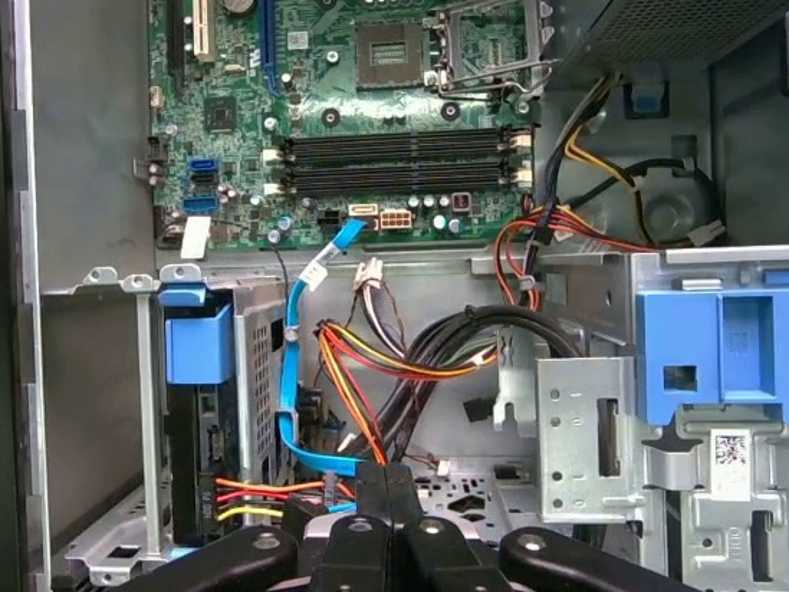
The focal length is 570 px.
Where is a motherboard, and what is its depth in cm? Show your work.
Location: (341, 58)
Endpoints: (151, 81), (528, 81)
Apparent size = 528 − 151 = 377 px
Actual size ≈ 24.0 cm
Distance = focal length × actual size / apparent size = 570 × 24.0 / 377 = 36.3 cm
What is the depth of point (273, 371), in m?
0.287
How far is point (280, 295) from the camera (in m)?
0.314
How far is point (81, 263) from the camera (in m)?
0.301
